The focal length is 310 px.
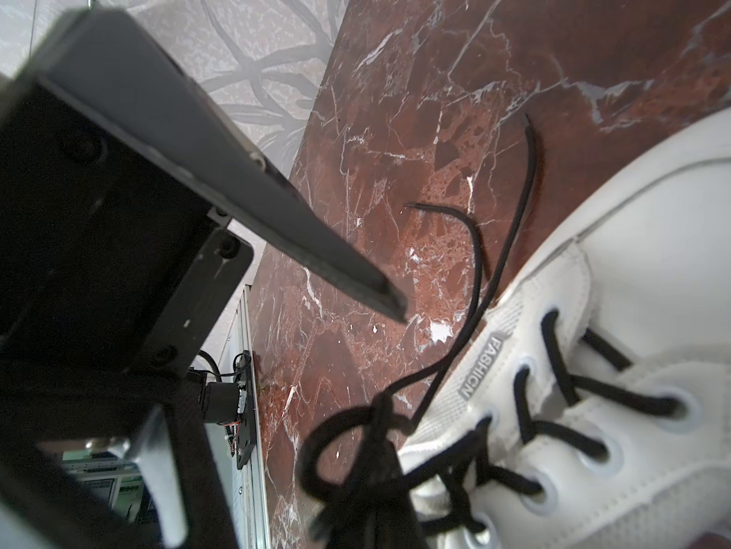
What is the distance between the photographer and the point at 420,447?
123 mm

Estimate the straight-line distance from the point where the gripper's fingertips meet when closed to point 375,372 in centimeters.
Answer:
17.1

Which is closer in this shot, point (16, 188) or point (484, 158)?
point (16, 188)

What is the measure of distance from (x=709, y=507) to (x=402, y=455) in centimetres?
9.1

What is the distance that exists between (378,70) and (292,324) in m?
0.339

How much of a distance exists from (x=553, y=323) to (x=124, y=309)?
134mm

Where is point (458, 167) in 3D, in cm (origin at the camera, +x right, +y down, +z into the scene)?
(6.9, -7.4, 22.9)

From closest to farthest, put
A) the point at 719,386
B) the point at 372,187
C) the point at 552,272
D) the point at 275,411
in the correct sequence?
the point at 719,386
the point at 552,272
the point at 372,187
the point at 275,411

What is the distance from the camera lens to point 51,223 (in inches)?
2.87

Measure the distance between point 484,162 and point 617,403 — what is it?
16.8cm

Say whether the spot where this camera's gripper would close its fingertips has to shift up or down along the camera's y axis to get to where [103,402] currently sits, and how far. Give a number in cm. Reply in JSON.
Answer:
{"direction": "up", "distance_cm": 2.0}

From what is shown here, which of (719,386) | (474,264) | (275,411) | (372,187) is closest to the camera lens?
(719,386)

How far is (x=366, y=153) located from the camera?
1.205ft

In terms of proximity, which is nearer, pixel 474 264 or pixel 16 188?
pixel 16 188

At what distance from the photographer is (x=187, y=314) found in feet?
0.348

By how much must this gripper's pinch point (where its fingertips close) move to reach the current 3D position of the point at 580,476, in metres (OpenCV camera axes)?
(0.054, -0.003, -0.016)

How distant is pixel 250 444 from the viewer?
1.567ft

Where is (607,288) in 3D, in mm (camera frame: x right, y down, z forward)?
(73, 4, 92)

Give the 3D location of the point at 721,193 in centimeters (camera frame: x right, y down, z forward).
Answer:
(9.1, -1.9, 7.7)

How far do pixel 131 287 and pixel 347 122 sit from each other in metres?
0.402

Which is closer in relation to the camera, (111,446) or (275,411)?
(111,446)

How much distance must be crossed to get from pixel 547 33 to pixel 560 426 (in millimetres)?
213

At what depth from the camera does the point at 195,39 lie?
1.846 ft

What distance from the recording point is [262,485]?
421 mm

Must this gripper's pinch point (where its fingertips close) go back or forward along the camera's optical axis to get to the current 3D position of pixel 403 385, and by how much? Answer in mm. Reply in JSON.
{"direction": "forward", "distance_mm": 135}

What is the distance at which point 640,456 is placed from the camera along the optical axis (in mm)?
72

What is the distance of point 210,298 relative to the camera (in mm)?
110
